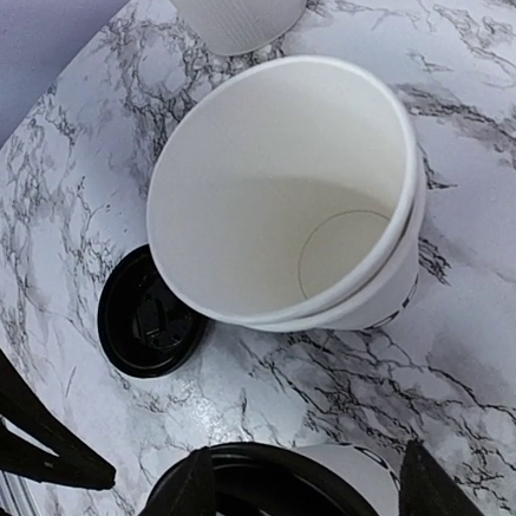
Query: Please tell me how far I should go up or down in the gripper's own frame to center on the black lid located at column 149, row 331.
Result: Move the gripper 6.9cm down.
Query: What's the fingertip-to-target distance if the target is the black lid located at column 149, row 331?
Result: 19.9cm, roughly.
